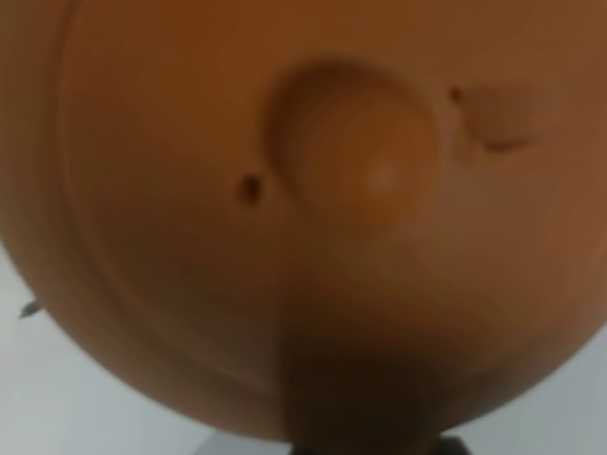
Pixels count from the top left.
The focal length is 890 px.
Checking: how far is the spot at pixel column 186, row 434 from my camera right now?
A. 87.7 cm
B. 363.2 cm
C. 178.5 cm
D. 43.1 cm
D

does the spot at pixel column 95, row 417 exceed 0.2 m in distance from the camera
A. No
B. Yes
B

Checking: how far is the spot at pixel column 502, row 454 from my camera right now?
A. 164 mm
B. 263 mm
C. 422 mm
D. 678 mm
C

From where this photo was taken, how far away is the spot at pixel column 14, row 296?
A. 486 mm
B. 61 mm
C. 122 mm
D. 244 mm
D

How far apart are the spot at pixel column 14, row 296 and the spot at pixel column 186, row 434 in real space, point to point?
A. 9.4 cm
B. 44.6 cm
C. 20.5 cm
C

